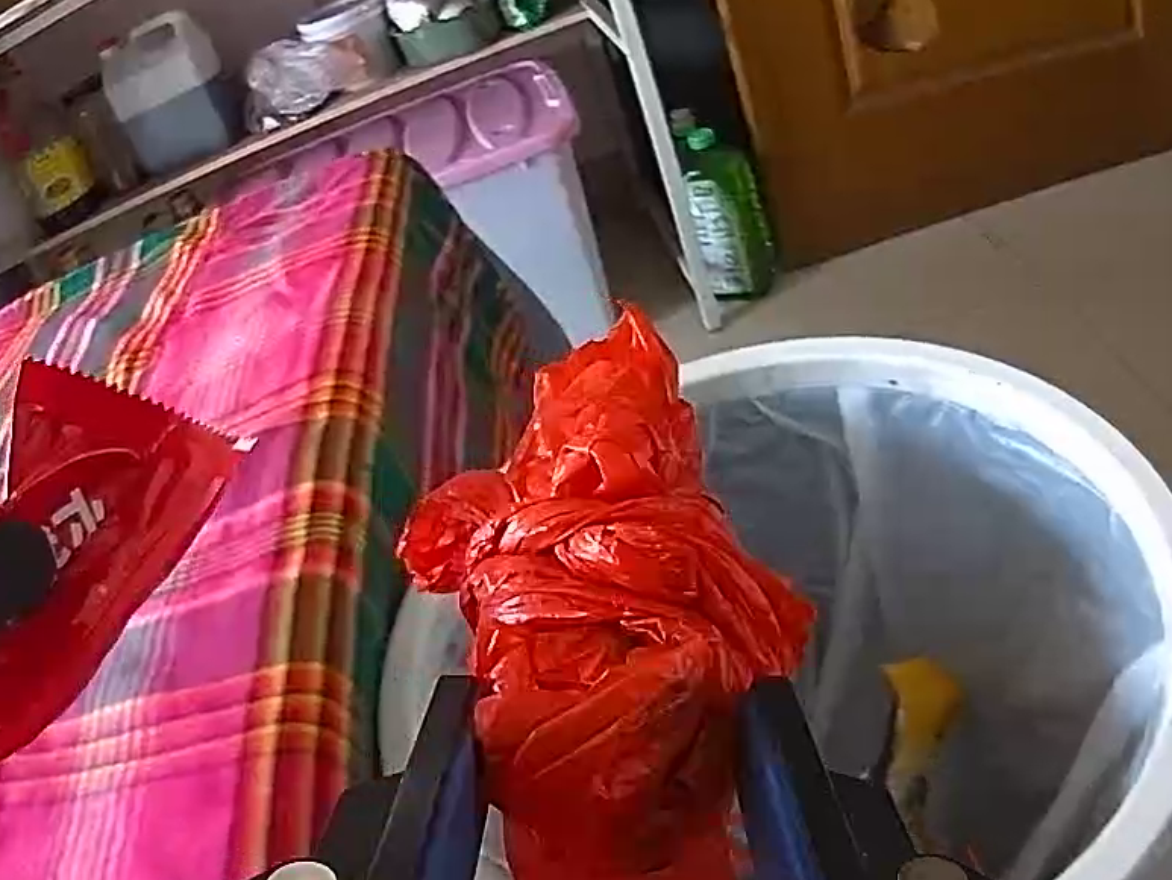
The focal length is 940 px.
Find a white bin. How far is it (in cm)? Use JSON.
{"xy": [977, 525], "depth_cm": 32.2}
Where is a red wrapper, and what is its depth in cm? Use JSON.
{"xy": [119, 477], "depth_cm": 17.2}
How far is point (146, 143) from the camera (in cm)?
116.5
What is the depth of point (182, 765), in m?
0.21
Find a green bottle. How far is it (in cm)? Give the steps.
Location: (725, 204)
Edges: (702, 126), (751, 297)
Apparent size = sqrt((751 - 702)**2 + (297 - 126)**2) = 178 px
Physical size ~ 23.1 cm
Distance = focal length * physical size / apparent size = 940 * 23.1 / 178 = 122.0 cm
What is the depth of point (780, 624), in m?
0.13
